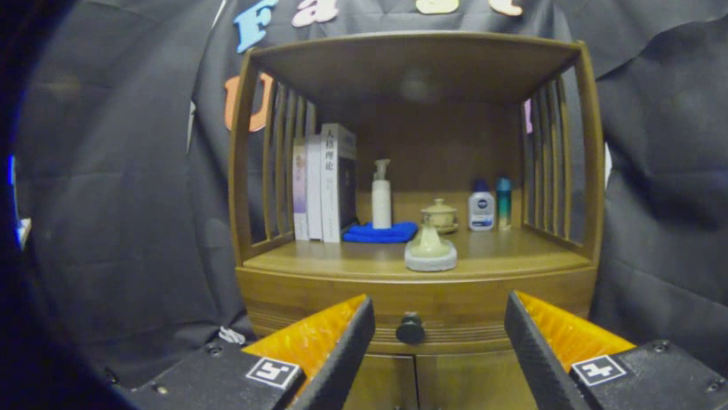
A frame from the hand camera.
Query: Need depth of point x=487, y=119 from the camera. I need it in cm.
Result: 63.3
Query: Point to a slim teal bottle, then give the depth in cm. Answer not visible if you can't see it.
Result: x=503, y=203, 62.3 centimeters
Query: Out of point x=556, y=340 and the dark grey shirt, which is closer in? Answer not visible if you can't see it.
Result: not visible
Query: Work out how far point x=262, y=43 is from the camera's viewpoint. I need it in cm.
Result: 94.8
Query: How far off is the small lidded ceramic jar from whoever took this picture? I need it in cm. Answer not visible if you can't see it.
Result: 60.2
